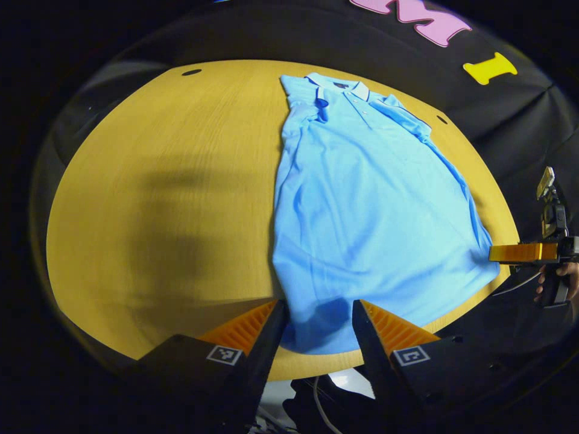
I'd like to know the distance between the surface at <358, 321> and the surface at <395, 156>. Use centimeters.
~26.3cm
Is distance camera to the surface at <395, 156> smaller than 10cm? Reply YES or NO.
NO
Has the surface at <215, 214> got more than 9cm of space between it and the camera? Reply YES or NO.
YES
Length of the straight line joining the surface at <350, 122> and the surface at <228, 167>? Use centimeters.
~21.2cm
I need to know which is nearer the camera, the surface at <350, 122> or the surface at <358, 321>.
the surface at <358, 321>
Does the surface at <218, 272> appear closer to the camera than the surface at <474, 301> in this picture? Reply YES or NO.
YES
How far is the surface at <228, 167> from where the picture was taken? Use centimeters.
~18.9cm
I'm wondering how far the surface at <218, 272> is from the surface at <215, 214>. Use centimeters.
~5.6cm
